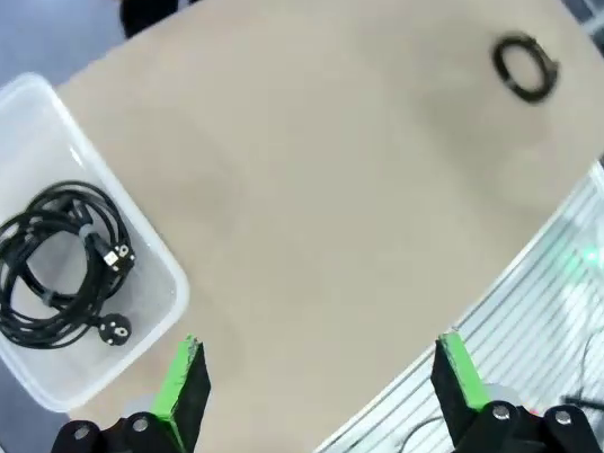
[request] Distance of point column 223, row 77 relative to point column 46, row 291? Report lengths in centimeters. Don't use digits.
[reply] thirty-six centimetres
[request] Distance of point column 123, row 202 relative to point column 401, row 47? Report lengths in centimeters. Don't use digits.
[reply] forty-seven centimetres
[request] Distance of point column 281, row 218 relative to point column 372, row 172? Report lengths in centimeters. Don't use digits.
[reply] fourteen centimetres
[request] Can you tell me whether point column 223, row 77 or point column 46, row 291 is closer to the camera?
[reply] point column 46, row 291
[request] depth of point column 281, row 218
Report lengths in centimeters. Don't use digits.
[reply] fifty-one centimetres
